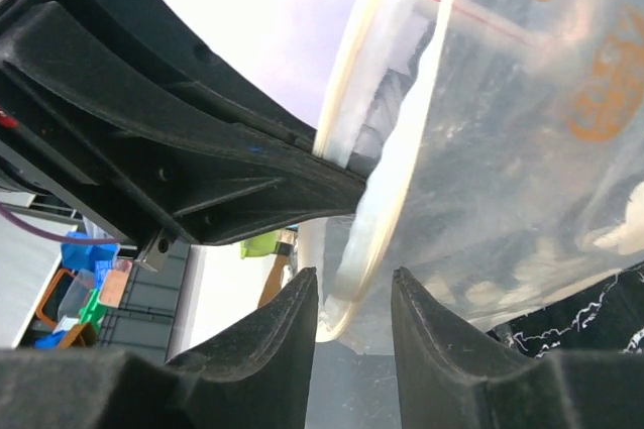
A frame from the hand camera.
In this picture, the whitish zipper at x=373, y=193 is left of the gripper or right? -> That's right.
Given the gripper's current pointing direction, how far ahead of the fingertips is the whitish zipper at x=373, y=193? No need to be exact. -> 2cm in the pointing direction.
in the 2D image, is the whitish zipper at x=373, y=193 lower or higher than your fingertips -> In the 2D image, the whitish zipper at x=373, y=193 appears higher than the fingertips.
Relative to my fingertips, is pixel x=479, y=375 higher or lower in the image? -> In the image, pixel x=479, y=375 appears lower than the fingertips.
